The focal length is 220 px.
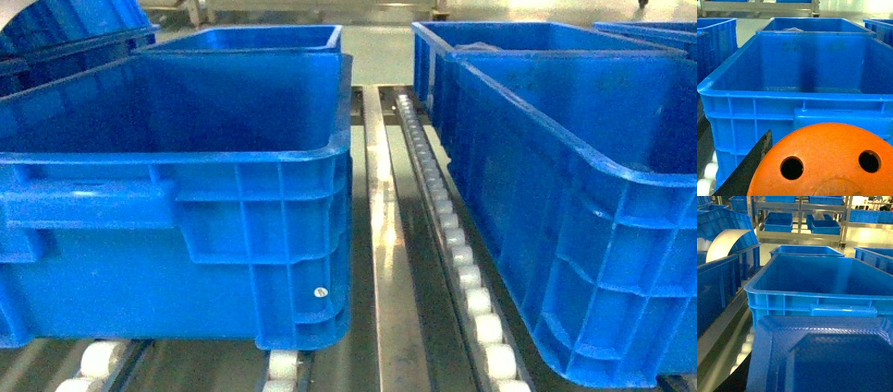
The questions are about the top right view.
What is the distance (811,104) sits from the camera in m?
0.24

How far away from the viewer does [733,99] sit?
0.24m

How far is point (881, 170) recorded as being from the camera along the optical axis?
0.07m

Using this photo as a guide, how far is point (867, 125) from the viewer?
9.39 inches

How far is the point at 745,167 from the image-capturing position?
2.98 inches

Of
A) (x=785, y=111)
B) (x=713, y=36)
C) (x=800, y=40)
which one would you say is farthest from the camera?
(x=713, y=36)

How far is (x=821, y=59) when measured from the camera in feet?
2.09

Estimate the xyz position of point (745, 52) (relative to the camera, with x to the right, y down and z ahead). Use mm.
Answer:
(-97, -88, 437)

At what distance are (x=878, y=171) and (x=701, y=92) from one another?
0.21m

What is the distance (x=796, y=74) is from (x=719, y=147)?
0.41 m

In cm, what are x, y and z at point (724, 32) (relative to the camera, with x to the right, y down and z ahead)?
(-27.8, -25.8, 86.7)

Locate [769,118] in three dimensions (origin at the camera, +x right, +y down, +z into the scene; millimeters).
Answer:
(-27, 22, 242)

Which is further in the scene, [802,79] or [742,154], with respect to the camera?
[802,79]

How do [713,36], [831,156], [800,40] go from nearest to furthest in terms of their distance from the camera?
[831,156], [800,40], [713,36]

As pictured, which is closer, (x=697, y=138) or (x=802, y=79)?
(x=697, y=138)

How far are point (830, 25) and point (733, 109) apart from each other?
91.5 cm

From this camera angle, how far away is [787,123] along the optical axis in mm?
251

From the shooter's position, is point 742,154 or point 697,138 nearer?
point 742,154

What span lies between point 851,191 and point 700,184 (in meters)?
0.33

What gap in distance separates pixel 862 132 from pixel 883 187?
0.02 m

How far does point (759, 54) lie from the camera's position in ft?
2.02

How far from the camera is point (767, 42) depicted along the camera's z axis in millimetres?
618
